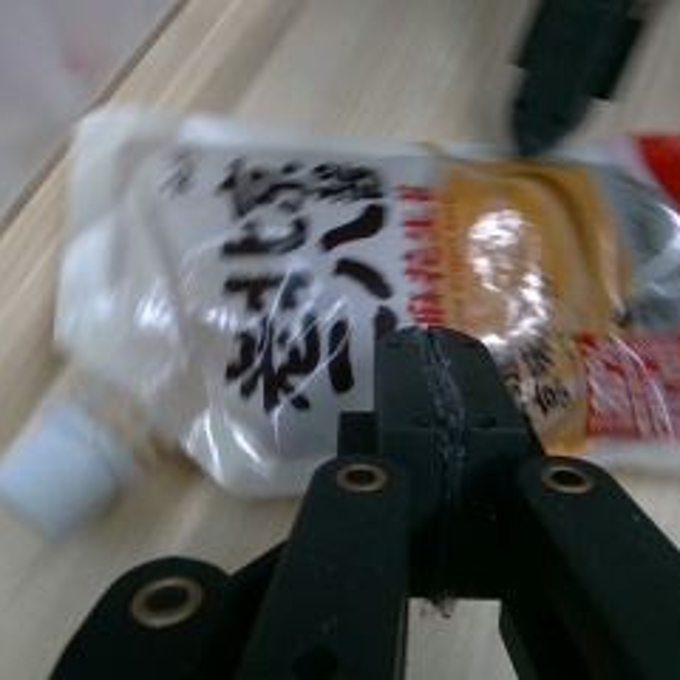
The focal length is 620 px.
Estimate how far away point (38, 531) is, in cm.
12.0
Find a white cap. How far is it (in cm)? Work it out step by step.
Position in the image: (63, 471)
Edges: (21, 437), (101, 510)
Span in the image = sqrt((101 - 21)^2 + (510 - 437)^2) = 108 px
Physical span: about 2.3 cm
Distance from the camera = focal length * physical span / span in the image = 620 * 2.3 / 108 = 13.2 cm
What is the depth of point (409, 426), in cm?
7.5
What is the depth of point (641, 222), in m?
0.14
